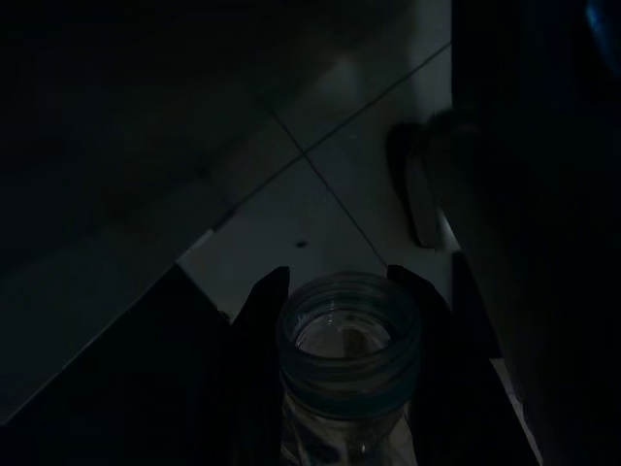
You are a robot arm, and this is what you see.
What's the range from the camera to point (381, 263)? Point (381, 263) sits about 67.1cm away.
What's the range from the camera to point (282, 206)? Point (282, 206) sits about 65.3cm away.
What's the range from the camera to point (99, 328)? Point (99, 328) sits about 30.7cm away.
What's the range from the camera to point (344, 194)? Point (344, 194) sits about 63.3cm away.
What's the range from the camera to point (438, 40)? Point (438, 40) sits about 51.9cm away.
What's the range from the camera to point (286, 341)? Point (286, 341) sits about 7.8cm away.
